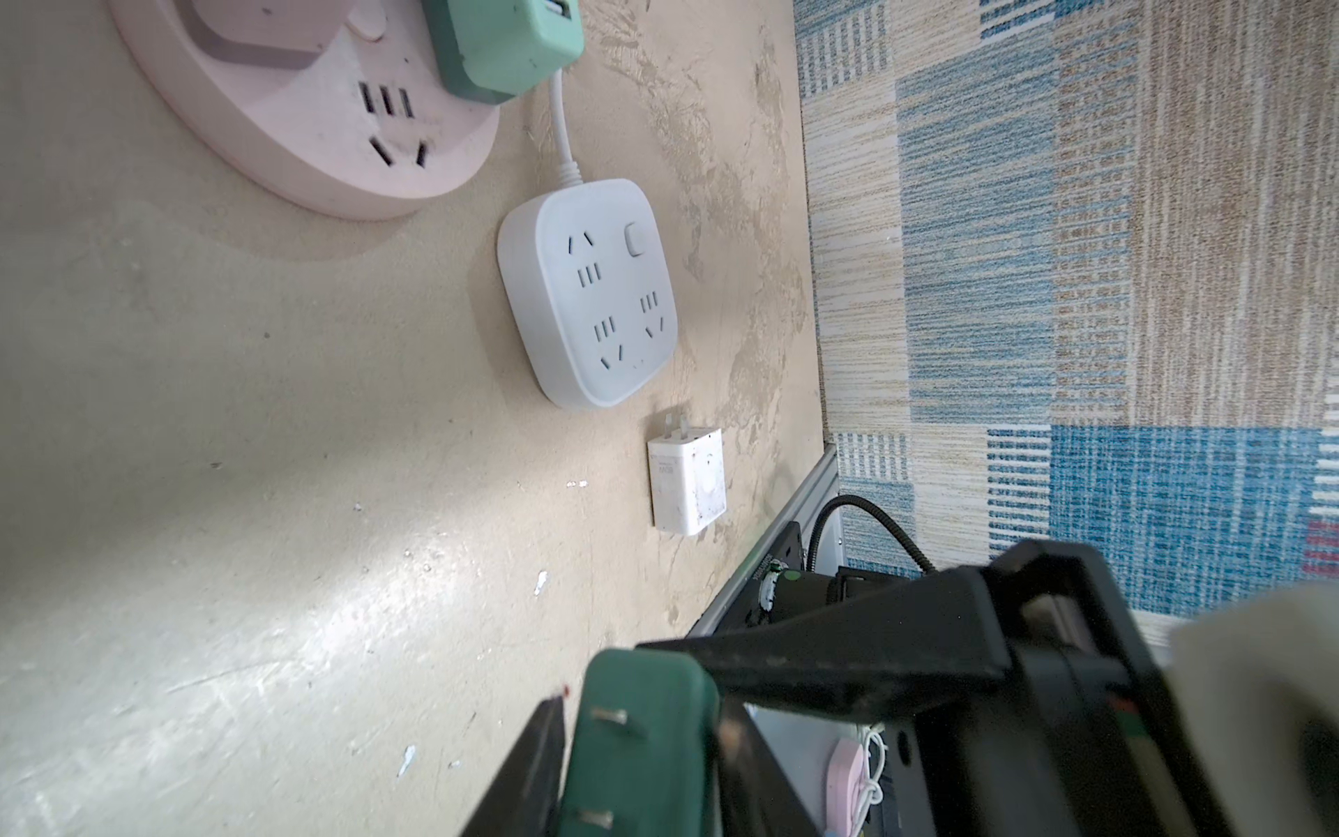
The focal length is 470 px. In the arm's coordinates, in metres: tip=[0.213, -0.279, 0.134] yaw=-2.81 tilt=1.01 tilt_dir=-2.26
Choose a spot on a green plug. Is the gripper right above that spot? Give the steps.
Green plug: at (646, 695)
Where the gripper would land: (631, 672)
Gap right in the picture ≈ 0.000 m
Gap up in the picture ≈ -0.003 m
Picture right, in the arm's axes = (cos(yaw), sin(yaw)) = (cos(-2.81), sin(-2.81)) = (-0.946, -0.326)
Picture up, in the arm's axes = (-sin(yaw), cos(yaw)) = (0.326, -0.946)
Move = gap right · picture right + gap up · picture up = 0.000 · (-0.946, -0.326) + (-0.003) · (0.326, -0.946) = (-0.001, 0.003) m
Target = tip + move = (0.213, -0.279) + (-0.001, 0.003) = (0.212, -0.276) m
Distance to move = √((-0.001)² + 0.003²) = 0.003 m
Lined up (within 0.02 m)? 0.003 < 0.02, so yes
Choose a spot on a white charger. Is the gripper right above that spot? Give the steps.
White charger: at (688, 479)
Where the gripper would land: (631, 672)
Gap right in the picture ≈ 0.177 m
Gap up in the picture ≈ 0.005 m
Picture right, in the arm's axes = (cos(yaw), sin(yaw)) = (cos(-2.81), sin(-2.81)) = (-0.946, -0.326)
Picture up, in the arm's axes = (-sin(yaw), cos(yaw)) = (0.326, -0.946)
Move = gap right · picture right + gap up · picture up = 0.177 · (-0.946, -0.326) + 0.005 · (0.326, -0.946) = (-0.166, -0.062) m
Target = tip + move = (0.213, -0.279) + (-0.166, -0.062) = (0.047, -0.341) m
Distance to move = √((-0.166)² + (-0.062)²) = 0.177 m
Lined up (within 0.02 m)? 0.177 ≥ 0.02, so no
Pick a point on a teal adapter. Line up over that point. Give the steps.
Teal adapter: at (507, 43)
Where the gripper would land: (631, 672)
Gap right in the picture ≈ 0.018 m (as if seen from straight overhead; perspective puts the point's pixel left of the landing spot)
Gap up in the picture ≈ 0.154 m
Picture right, in the arm's axes = (cos(yaw), sin(yaw)) = (cos(-2.81), sin(-2.81)) = (-0.946, -0.326)
Picture up, in the arm's axes = (-sin(yaw), cos(yaw)) = (0.326, -0.946)
Move = gap right · picture right + gap up · picture up = 0.018 · (-0.946, -0.326) + 0.154 · (0.326, -0.946) = (0.033, -0.152) m
Target = tip + move = (0.213, -0.279) + (0.033, -0.152) = (0.246, -0.431) m
Distance to move = √(0.033² + (-0.152)²) = 0.156 m
Lined up before the move (within 0.02 m)? 0.156 ≥ 0.02, so no
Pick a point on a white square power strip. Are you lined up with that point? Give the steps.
White square power strip: at (587, 291)
Where the gripper would land: (631, 672)
Gap right in the picture ≈ 0.087 m (as if seen from straight overhead; perspective puts the point's pixel left of the landing spot)
Gap up in the picture ≈ 0.099 m
Picture right, in the arm's axes = (cos(yaw), sin(yaw)) = (cos(-2.81), sin(-2.81)) = (-0.946, -0.326)
Picture up, in the arm's axes = (-sin(yaw), cos(yaw)) = (0.326, -0.946)
Move = gap right · picture right + gap up · picture up = 0.087 · (-0.946, -0.326) + 0.099 · (0.326, -0.946) = (-0.050, -0.122) m
Target = tip + move = (0.213, -0.279) + (-0.050, -0.122) = (0.163, -0.401) m
Distance to move = √((-0.050)² + (-0.122)²) = 0.132 m
Lined up (within 0.02 m)? 0.132 ≥ 0.02, so no
